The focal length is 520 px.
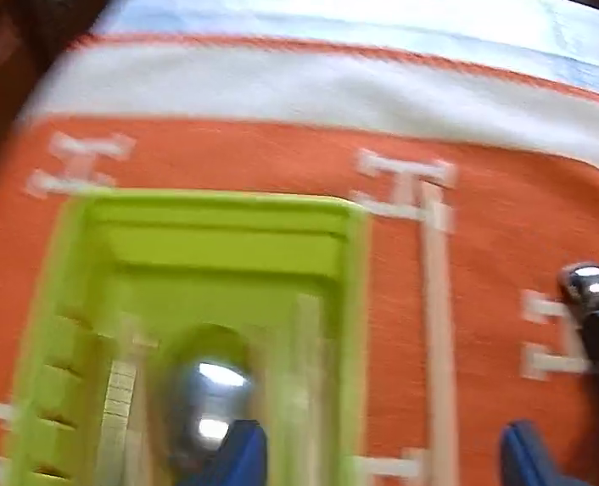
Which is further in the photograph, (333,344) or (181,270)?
(181,270)

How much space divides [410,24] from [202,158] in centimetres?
18.3

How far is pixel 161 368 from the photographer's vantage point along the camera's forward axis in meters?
0.21

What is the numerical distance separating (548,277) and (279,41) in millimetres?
219

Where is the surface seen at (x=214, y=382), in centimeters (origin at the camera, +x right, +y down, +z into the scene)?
(-3.3, 5.2, 19.2)

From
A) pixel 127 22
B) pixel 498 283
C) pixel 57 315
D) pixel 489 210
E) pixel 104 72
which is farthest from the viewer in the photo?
pixel 127 22

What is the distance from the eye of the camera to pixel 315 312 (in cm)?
22.1

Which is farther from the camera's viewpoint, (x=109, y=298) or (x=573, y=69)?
(x=573, y=69)

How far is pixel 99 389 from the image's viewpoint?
0.660ft

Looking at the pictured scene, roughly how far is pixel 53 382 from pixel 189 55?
221 mm

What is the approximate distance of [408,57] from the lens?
31.3 centimetres

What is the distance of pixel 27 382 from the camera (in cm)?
16.3

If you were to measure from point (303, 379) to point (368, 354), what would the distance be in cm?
3.0

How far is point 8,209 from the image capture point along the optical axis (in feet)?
0.84

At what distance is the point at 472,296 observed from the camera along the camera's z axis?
0.743 feet

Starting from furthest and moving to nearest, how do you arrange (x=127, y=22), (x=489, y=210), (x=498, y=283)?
(x=127, y=22) > (x=489, y=210) > (x=498, y=283)

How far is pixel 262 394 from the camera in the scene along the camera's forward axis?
198 mm

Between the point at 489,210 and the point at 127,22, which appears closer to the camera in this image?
the point at 489,210

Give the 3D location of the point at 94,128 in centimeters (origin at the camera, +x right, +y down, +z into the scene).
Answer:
(-12.1, -6.8, 28.5)

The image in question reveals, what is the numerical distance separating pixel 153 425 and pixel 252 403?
4.1 centimetres

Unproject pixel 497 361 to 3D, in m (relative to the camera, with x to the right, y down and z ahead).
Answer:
(0.085, 0.051, 0.210)

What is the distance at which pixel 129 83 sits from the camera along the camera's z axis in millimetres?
305

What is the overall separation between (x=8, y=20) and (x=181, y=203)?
0.40 m
